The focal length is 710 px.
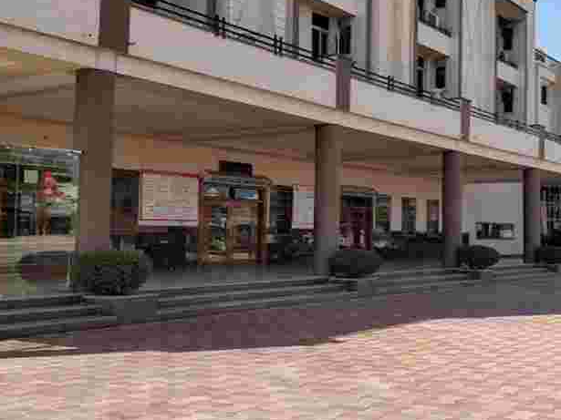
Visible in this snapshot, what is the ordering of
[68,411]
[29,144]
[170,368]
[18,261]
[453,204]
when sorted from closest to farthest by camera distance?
[68,411] < [170,368] < [18,261] < [29,144] < [453,204]

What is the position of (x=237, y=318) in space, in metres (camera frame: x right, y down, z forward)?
(-0.76, 1.95, 12.94)

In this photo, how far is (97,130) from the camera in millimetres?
12149

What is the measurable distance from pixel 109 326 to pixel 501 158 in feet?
59.1

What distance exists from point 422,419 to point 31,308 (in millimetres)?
6944

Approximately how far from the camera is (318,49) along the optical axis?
22689 mm

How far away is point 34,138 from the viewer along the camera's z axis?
17.6 m

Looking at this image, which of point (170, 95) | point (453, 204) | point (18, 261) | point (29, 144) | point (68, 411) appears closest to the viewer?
point (68, 411)

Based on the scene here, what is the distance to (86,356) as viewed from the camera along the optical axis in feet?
29.6

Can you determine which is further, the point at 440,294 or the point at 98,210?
the point at 440,294

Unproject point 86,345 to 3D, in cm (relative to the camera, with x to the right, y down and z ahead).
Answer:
(-259, 182, 981)

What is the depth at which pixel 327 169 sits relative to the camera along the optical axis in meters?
17.7

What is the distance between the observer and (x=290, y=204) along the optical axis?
24479 millimetres

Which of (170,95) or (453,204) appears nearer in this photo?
(170,95)

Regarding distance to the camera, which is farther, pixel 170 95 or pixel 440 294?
pixel 440 294

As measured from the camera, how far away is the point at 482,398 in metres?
6.98

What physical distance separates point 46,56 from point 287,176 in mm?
13459

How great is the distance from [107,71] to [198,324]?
4.56m

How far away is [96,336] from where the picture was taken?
10.6 meters

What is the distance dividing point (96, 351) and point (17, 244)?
301 centimetres

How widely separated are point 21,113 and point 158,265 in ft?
17.6

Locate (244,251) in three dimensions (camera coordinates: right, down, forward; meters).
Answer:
(-1.12, 1.31, 22.40)

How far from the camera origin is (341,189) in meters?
26.9
